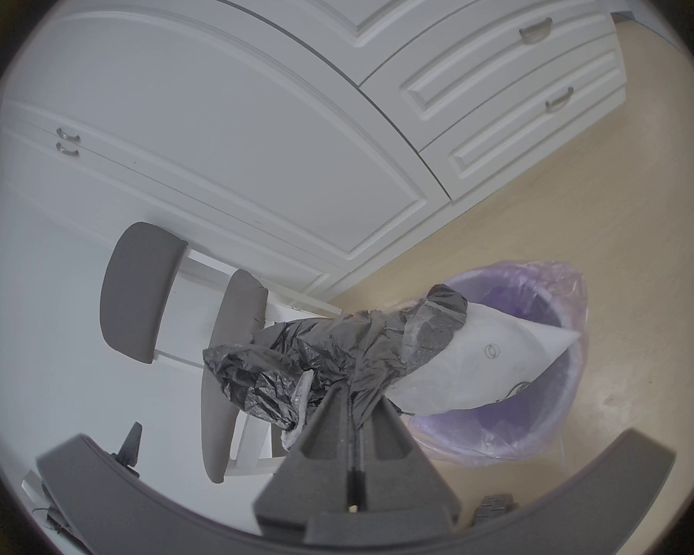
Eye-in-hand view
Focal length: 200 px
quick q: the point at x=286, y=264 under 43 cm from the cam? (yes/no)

no

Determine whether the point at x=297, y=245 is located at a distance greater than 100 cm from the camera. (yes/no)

no

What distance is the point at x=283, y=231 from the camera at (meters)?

0.526 m

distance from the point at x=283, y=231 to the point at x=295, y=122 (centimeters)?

28.2 cm

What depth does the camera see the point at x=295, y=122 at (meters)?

0.308 m

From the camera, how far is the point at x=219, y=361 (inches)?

3.3 in

